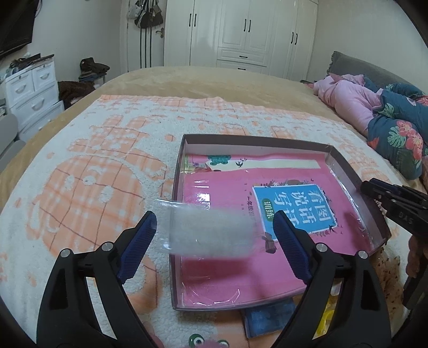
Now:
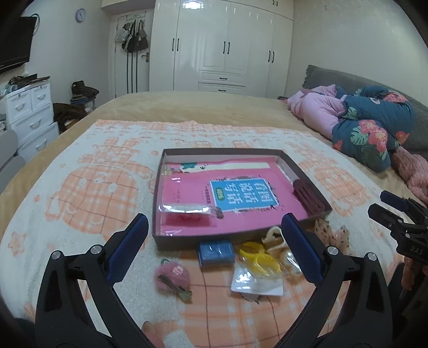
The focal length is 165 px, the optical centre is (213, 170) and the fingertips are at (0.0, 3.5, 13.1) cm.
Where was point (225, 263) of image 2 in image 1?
[281, 329]
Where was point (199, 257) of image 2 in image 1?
[246, 324]
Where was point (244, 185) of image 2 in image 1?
[297, 195]
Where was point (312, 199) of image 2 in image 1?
[372, 219]
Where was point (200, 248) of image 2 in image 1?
[248, 315]
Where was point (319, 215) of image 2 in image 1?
[381, 244]
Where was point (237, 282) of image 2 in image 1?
out of view
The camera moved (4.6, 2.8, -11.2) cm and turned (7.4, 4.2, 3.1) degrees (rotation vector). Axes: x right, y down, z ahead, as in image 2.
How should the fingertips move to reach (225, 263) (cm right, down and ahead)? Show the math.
Match in image 1: (281, 329)
Lens distortion: too large to triangulate
Depth by eye: about 18.1 cm
Right of the camera: about 1.4 cm
Down from the camera: about 11.5 cm
From the fingertips = (right, down, depth) - fingertips = (1.4, 11.5, 18.1) - (0.0, 3.5, 13.1) = (1.4, 8.0, 5.0) cm
Between the fingers? no
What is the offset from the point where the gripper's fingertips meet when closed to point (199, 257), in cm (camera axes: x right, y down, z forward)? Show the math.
Match in image 1: (246, 324)
Lens distortion: too large to triangulate
Depth by eye: about 18.6 cm
Right of the camera: about -1.7 cm
Down from the camera: about 10.8 cm
From the fingertips = (right, down, depth) - fingertips = (-1.7, 10.8, 18.6) - (0.0, 3.5, 13.1) = (-1.7, 7.3, 5.5) cm
Between the fingers? no
